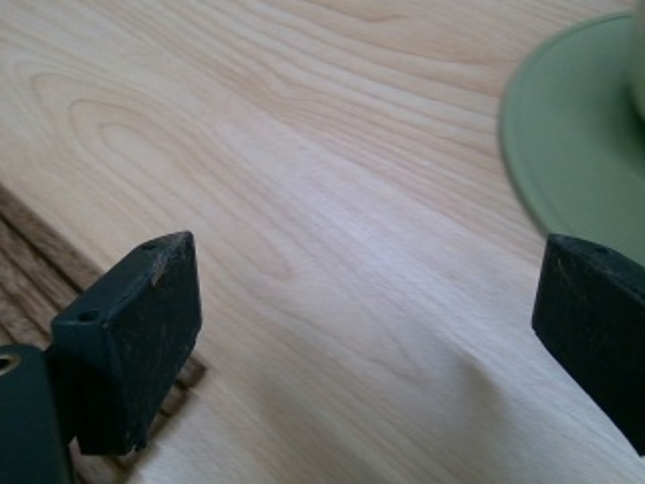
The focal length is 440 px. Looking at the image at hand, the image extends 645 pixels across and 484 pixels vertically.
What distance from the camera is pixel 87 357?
0.063m

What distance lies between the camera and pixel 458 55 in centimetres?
18.4

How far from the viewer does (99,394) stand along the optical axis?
64 mm

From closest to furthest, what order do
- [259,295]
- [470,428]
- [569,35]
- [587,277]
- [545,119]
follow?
[587,277], [470,428], [259,295], [545,119], [569,35]

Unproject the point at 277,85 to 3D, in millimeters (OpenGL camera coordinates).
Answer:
(-19, 65, -181)

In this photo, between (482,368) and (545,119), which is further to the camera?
(545,119)

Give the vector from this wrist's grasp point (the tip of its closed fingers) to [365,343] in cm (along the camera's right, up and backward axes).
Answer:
(0.1, -2.2, -1.1)

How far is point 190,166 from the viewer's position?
0.161m

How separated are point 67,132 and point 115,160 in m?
0.029

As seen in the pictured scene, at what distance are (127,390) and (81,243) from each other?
0.098 m

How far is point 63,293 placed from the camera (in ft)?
0.445

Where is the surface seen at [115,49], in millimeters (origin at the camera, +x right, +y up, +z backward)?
(-94, 88, -201)

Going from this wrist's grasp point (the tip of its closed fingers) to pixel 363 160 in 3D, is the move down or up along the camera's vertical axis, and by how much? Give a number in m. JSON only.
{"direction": "up", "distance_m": 0.036}

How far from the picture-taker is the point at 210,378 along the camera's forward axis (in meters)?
0.121

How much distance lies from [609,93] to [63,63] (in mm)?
229

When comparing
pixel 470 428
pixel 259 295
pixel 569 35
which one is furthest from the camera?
pixel 569 35

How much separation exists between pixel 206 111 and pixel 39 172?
6.6cm

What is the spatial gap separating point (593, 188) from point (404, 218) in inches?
2.44

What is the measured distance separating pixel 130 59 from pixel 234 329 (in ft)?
0.463

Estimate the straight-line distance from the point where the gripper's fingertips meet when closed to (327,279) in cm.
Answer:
2.4

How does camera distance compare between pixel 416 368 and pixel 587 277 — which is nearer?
pixel 587 277

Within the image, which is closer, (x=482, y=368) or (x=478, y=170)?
(x=482, y=368)

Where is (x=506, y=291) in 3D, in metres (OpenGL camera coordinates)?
(0.055, -0.015, -0.128)

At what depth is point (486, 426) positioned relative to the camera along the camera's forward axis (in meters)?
0.110

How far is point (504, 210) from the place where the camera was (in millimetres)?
143

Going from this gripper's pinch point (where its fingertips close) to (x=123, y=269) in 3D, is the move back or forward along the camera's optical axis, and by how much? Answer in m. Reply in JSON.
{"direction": "back", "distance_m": 0.036}

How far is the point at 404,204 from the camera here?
147 mm
